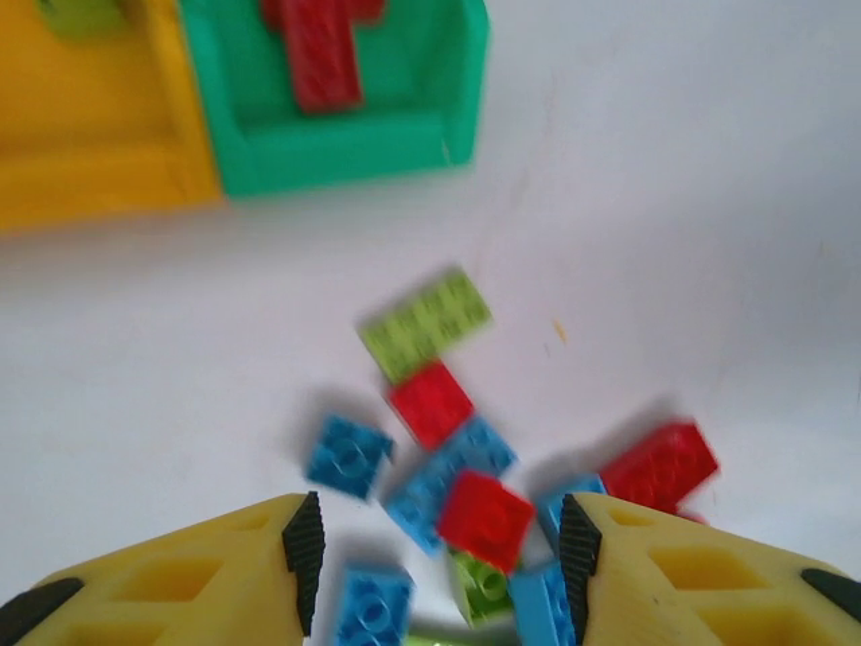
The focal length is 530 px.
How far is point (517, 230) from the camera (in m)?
0.298
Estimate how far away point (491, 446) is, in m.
0.257
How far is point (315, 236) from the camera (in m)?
0.271
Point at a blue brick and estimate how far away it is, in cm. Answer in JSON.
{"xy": [476, 450], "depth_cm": 25.4}
